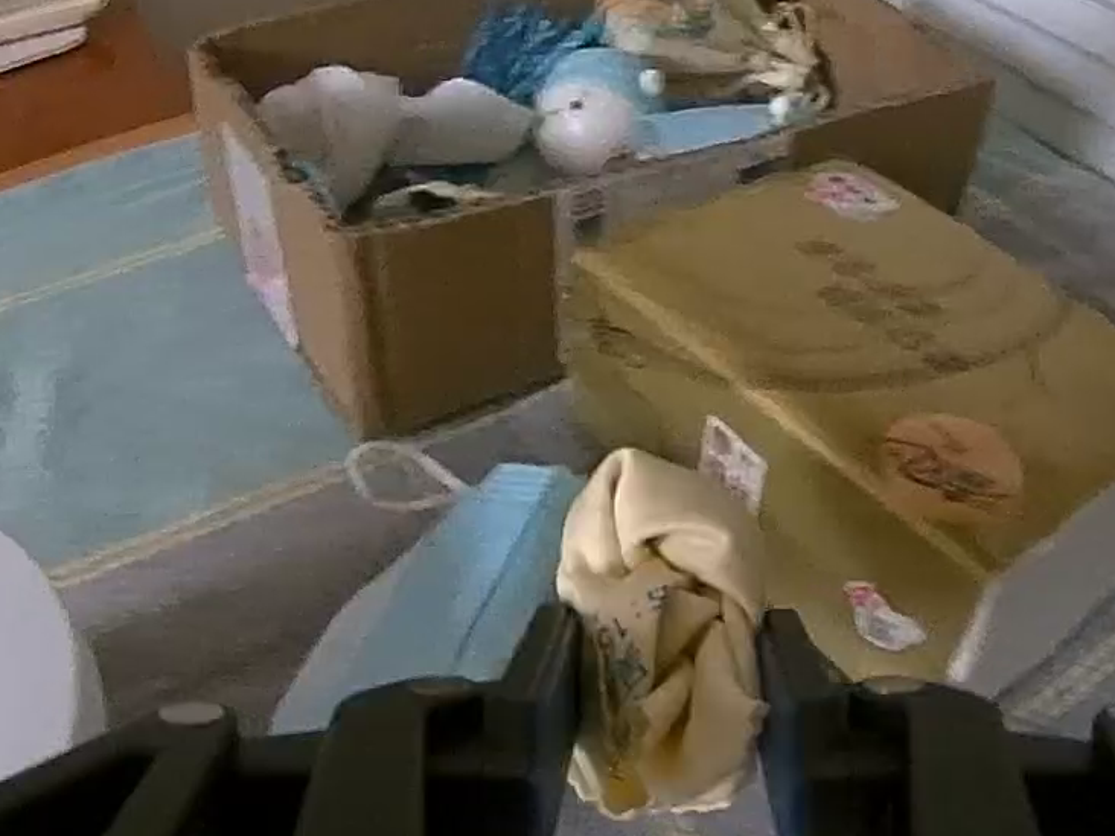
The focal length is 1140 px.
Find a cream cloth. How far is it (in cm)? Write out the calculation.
Pixel: (661, 576)
Edges: (587, 635), (755, 623)
Size in the image = sqrt((755 - 587)^2 + (635 - 623)^2) = 168 px
Actual size: about 2.2 cm
Depth = focal length * actual size / size in the image = 1140 * 2.2 / 168 = 14.9 cm
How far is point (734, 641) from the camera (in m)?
0.143
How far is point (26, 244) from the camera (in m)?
0.363
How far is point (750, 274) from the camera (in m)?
0.268
